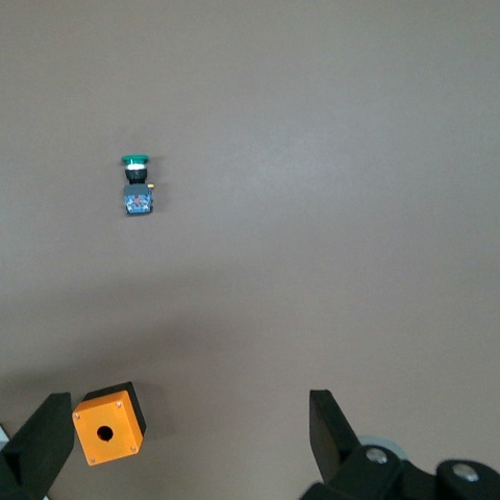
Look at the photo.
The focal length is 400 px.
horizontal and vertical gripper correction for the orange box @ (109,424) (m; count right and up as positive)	(-0.130, -0.212)
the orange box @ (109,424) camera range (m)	0.534
